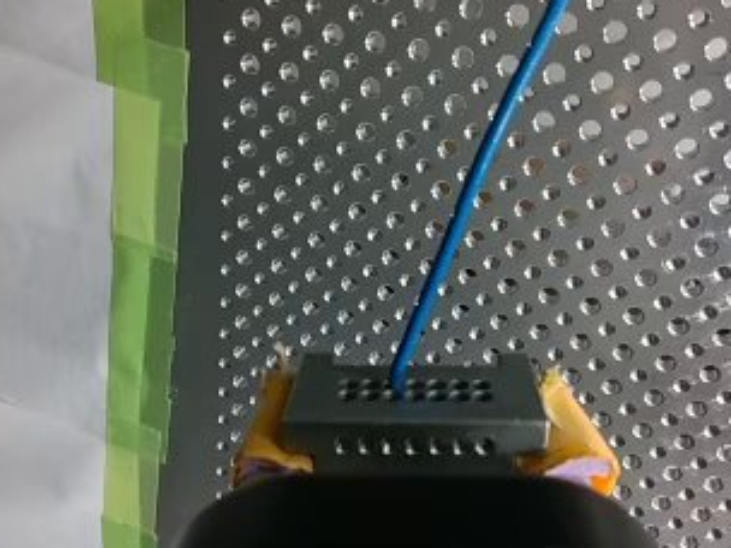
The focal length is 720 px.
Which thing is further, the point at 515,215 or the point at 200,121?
the point at 200,121

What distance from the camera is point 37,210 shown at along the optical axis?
1.416 ft

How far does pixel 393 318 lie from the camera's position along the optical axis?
377 millimetres

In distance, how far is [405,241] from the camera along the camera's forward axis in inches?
14.08

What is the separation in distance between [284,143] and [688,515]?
0.28 metres

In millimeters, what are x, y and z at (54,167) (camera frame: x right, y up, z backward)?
(-171, 59, -413)

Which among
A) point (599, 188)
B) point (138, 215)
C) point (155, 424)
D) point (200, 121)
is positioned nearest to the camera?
point (599, 188)

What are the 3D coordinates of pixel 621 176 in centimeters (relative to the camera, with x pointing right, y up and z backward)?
(11.2, 4.3, -31.3)

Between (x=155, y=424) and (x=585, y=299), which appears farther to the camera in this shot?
(x=155, y=424)

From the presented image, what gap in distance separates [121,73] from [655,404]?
1.024 feet

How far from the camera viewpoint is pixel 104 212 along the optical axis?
1.352 feet

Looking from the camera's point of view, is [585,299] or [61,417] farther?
[61,417]

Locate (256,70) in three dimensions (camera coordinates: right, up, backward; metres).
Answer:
(-0.052, 0.096, -0.350)

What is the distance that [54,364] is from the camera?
47.7 cm

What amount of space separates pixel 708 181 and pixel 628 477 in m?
0.16

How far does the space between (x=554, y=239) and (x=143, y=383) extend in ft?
0.88

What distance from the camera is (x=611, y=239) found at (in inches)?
12.75

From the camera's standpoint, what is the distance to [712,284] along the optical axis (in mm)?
317

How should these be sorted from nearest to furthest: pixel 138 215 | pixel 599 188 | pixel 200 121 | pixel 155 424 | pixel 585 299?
pixel 599 188 → pixel 585 299 → pixel 200 121 → pixel 138 215 → pixel 155 424

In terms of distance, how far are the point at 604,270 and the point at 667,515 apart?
141 millimetres

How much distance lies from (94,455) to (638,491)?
13.63 inches

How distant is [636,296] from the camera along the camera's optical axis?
0.33 meters

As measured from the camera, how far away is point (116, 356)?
0.45 m
